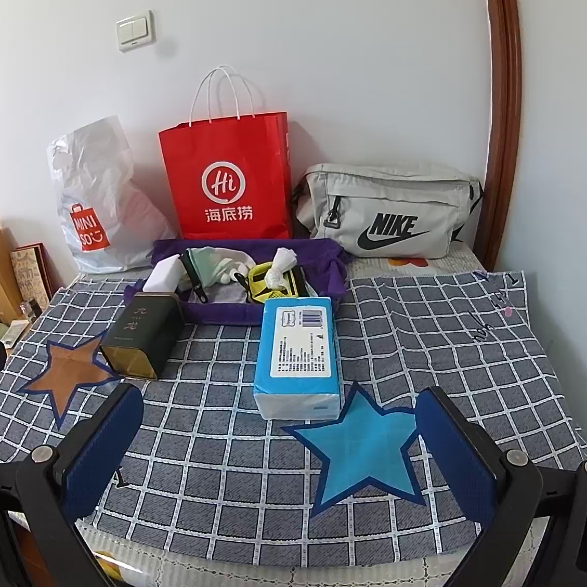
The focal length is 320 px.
[request] Would a gripper starting at the left edge of the image have less or more risk of hitting the dark green tin near 141,336 than one at the right edge?
[reply] more
[request] Which border of the image, left or right, is nearer to the dark green tin near 141,336?
[reply] left
